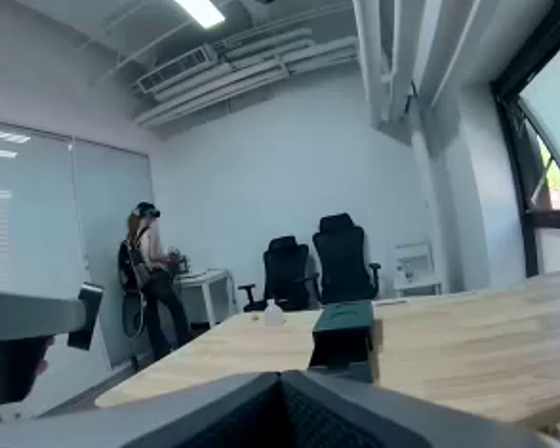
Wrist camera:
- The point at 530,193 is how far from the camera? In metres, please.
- Its depth is about 1.473 m.
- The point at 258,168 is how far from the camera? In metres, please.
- Its depth is about 3.285 m.
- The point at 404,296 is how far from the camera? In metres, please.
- Its depth is about 2.800 m.
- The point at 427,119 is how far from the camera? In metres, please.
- Its depth is about 2.482 m.
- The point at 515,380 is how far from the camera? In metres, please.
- Its depth is about 0.384 m.
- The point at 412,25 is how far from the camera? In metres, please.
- Its depth is about 1.244 m.
